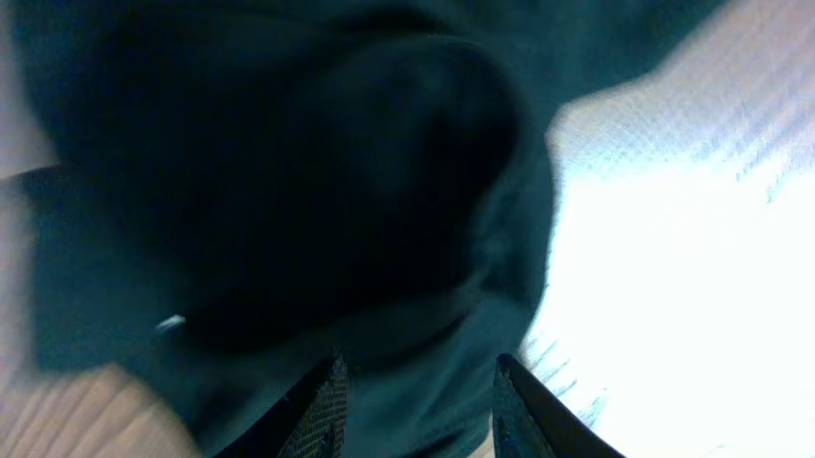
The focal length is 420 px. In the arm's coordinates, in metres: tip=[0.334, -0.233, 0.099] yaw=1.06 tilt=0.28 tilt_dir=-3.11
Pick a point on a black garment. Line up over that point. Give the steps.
Black garment: at (298, 199)
Spot straight below the gripper: (439, 259)
Error right in the picture ≈ -0.069 m
Error up in the picture ≈ 0.025 m
Picture right, in the arm's axes = (cos(yaw), sin(yaw)) = (cos(1.06), sin(1.06)) = (0.489, 0.872)
Picture up, in the arm's axes = (-sin(yaw), cos(yaw)) = (-0.872, 0.489)
Move = error right × picture right + error up × picture up = -0.069 × (0.489, 0.872) + 0.025 × (-0.872, 0.489) = (-0.056, -0.048) m
New position = tip + move = (0.334, -0.233) + (-0.056, -0.048) = (0.278, -0.281) m
Distance to move = √((-0.056)² + (-0.048)²) = 0.074 m
Already lined up (within 0.02 m)? 0.074 ≥ 0.02, so no
